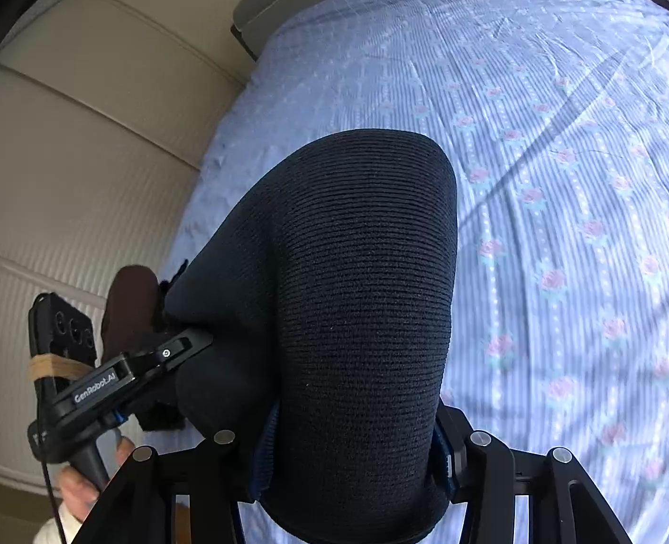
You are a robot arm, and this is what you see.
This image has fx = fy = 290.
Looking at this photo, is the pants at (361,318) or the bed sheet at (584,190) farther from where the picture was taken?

bed sheet

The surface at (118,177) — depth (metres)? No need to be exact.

1.09

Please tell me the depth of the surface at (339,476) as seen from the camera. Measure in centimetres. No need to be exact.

7

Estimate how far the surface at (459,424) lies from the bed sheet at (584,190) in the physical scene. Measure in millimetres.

252

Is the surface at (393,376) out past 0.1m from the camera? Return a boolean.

false

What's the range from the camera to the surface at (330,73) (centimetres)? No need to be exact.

56

